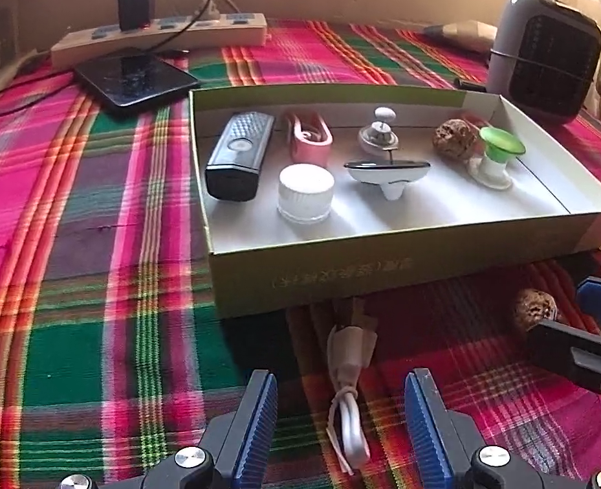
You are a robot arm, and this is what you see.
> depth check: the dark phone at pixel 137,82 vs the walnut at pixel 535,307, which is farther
the dark phone
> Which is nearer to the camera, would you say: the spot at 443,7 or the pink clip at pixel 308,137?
the pink clip at pixel 308,137
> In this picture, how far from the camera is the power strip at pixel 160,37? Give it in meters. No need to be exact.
about 0.38 m
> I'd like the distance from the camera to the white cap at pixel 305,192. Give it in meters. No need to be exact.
about 0.18 m
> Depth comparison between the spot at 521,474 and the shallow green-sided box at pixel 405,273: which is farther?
the shallow green-sided box at pixel 405,273
